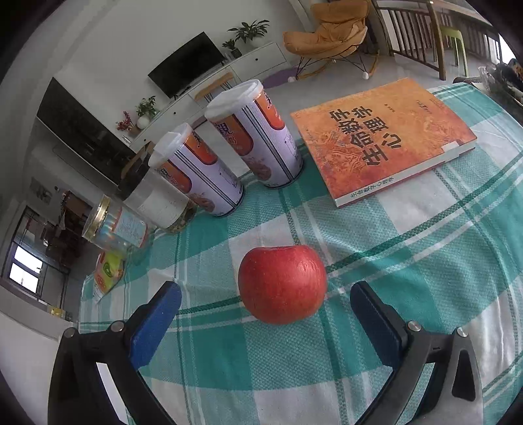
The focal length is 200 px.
**Question:** For which would a laser rangefinder at the camera measure a longer light flight time: the red apple @ (282, 284) or the gold-lidded jar @ (114, 225)?
**Answer:** The gold-lidded jar.

**Question:** Poking the orange book @ (382, 137) so it drifts toward the red apple @ (282, 284): right or left side, as the camera sees it?
**Answer:** Right.

**Question:** Does moving the gold-lidded jar @ (114, 225) a short way to the right in the image take it farther from the red apple @ (282, 284)?
**Answer:** No.

**Question:** Which direction, left or right, should a viewer glance to move from the orange book @ (382, 137) over to the gold-lidded jar @ (114, 225) in this picture?
**Answer:** Left.

**Question:** Looking from the bottom of the picture upward, is the orange book @ (382, 137) seen earlier than the gold-lidded jar @ (114, 225)?
**Answer:** No.

